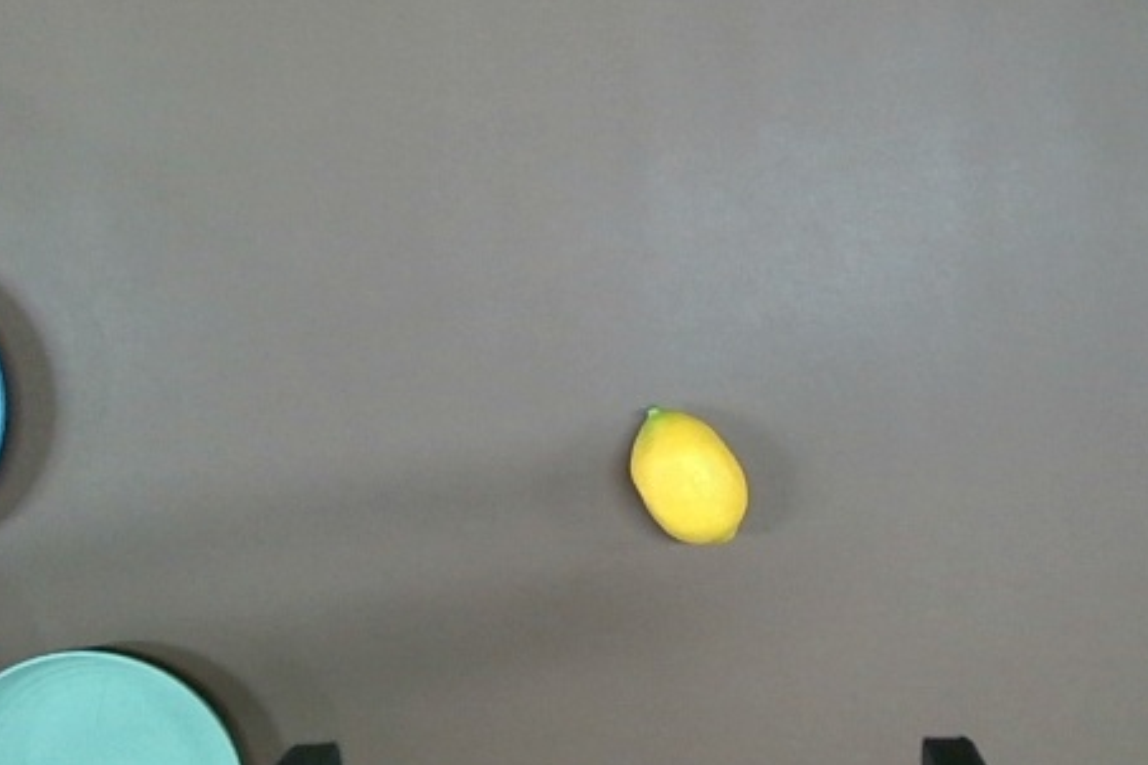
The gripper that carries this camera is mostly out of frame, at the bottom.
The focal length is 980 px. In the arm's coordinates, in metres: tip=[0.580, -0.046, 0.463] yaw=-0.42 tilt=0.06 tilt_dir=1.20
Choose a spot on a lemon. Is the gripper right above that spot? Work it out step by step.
Lemon: at (685, 469)
Where the gripper would land: (678, 461)
Error right in the image: about 0.004 m
Error up in the image: about -0.005 m
Image right, in the arm's axes = (cos(yaw), sin(yaw)) = (cos(-0.42), sin(-0.42)) = (0.913, -0.408)
Image up, in the arm's axes = (-sin(yaw), cos(yaw)) = (0.408, 0.913)
Move = error right * image right + error up * image up = 0.004 * (0.913, -0.408) + (-0.005) * (0.408, 0.913) = (0.002, -0.006) m
New position = tip + move = (0.580, -0.046) + (0.002, -0.006) = (0.582, -0.052) m
Length of the move = sqrt(0.002^2 + (-0.006)^2) = 0.006 m
Lined up (within 0.02 m)? 0.006 < 0.02, so yes
